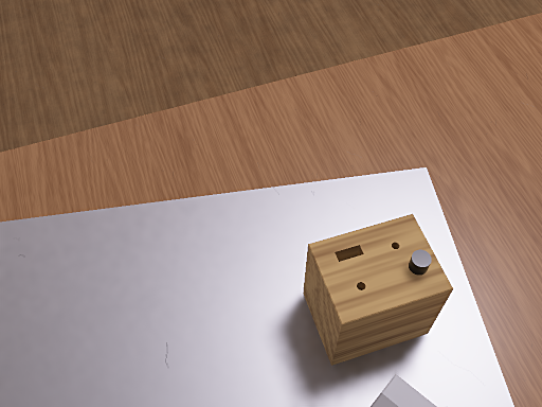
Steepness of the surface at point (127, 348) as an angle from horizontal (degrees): 0
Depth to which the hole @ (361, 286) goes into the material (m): 0.007
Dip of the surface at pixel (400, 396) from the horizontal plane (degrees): 0
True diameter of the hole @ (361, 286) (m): 0.005
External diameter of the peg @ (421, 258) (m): 0.011
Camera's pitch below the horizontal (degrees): 57
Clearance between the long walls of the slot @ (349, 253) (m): 0.006
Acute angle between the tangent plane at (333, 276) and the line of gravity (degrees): 90
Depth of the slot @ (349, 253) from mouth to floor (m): 0.013
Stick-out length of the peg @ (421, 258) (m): 0.010
